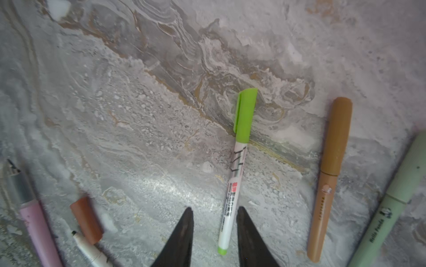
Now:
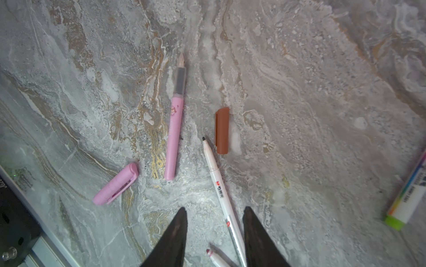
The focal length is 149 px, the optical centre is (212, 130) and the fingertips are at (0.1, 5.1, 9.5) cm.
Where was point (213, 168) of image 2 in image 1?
[93, 257]
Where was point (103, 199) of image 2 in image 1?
out of view
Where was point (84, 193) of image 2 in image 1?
out of view
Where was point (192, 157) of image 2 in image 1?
[74, 249]
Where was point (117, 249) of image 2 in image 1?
out of view
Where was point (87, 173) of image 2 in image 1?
out of view
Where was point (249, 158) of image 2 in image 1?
[126, 231]
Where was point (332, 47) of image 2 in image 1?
[157, 102]
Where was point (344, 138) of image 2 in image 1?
[199, 184]
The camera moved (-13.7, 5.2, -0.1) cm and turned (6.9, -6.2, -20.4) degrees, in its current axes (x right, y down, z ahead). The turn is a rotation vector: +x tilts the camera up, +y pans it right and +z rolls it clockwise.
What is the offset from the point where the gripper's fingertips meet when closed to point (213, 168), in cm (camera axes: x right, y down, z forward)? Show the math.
Match in image 1: (93, 257)
Lens distortion: small
Without the rotation = (93, 257) rotated by (-6.9, 6.2, 20.4) degrees = (69, 228)
Parallax in x = 69 - 213 = -144 px
Pixels from centre = 69 - 212 = -143 px
Depth = (focal length · move right - pixels from centre · move ahead) / parallax = (149 · (-13.7) - (-143) · (-0.1)) / (-144) = (-2041.3 - 14.3) / (-144) = -2055.6 / (-144) = 14.3 cm
Right of the camera ≈ 0.1 cm
Down from the camera ≈ 3.3 cm
From the fingertips = (right, down, depth) - fingertips = (0.1, 3.3, 14.3) - (0.1, 5.1, 9.5) = (0.0, -1.8, 4.8) cm
If I closed now, would that point be between the fingertips? no
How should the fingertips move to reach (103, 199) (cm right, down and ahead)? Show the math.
Match in image 1: out of view, so can't triangulate
Depth by eye ≈ 16.5 cm
Right of the camera ≈ -12.1 cm
Down from the camera ≈ 7.1 cm
From the fingertips = (right, down, depth) - fingertips = (-12.1, 7.1, 16.5) - (0.1, 5.1, 9.5) = (-12.2, 2.0, 7.0) cm
If I closed now, would that point be between the fingertips? no
